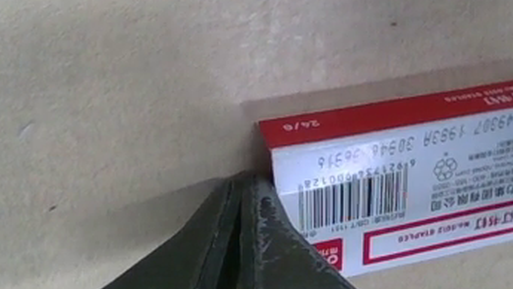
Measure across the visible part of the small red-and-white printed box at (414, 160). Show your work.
Real size: about 3.9 cm
Edge pixels: (405, 99), (430, 258)
Apparent size = sqrt((430 - 405)^2 + (258 - 99)^2) = 161 px
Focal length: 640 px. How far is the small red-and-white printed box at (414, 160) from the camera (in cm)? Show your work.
Depth = focal length * real size / apparent size = 640 * 3.9 / 161 = 15.5 cm
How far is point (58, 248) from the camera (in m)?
0.145
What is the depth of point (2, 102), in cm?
12.9
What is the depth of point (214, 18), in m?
0.134
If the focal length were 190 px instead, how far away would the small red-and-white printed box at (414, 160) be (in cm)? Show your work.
Depth = focal length * real size / apparent size = 190 * 3.9 / 161 = 4.6 cm
